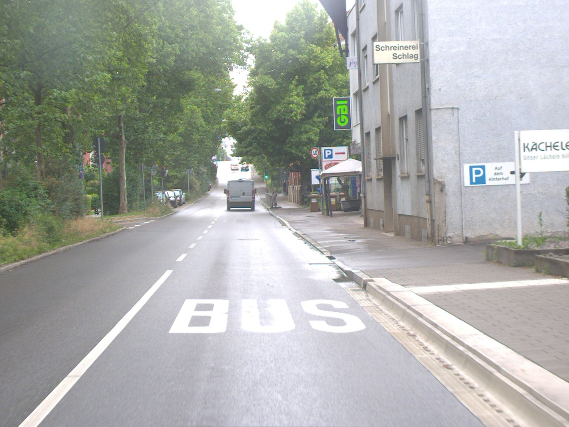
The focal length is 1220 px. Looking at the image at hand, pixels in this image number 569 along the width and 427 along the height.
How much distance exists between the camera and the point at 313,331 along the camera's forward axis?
1315 cm

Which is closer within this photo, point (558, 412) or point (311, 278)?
point (558, 412)

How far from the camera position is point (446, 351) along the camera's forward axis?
11.4 meters

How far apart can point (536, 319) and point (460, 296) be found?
2859mm

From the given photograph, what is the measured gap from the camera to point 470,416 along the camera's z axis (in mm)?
8378

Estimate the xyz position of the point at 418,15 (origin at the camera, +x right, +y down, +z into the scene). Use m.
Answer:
(3.40, -4.99, 31.06)

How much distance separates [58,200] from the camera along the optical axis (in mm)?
36767

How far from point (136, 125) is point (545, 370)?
66485mm

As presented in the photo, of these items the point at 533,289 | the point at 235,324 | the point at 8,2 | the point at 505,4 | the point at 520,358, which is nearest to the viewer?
the point at 520,358

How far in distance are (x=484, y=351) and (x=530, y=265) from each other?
33.1ft

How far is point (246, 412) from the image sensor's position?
834 centimetres

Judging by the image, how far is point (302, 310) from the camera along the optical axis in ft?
49.8

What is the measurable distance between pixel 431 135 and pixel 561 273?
12900 millimetres

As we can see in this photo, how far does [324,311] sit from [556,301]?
9.87 ft

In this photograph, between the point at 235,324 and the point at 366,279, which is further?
the point at 366,279

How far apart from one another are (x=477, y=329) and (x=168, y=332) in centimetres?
338

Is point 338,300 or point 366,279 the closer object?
point 338,300

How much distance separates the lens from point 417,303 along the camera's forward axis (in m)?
14.5

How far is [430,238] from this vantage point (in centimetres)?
3037

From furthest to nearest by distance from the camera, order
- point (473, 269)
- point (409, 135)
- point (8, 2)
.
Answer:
1. point (409, 135)
2. point (8, 2)
3. point (473, 269)

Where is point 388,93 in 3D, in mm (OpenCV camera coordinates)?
(3268, -3767, 38548)

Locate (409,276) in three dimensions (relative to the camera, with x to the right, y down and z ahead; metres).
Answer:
(1.94, 0.96, 18.90)

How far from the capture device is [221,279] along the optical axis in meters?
20.3
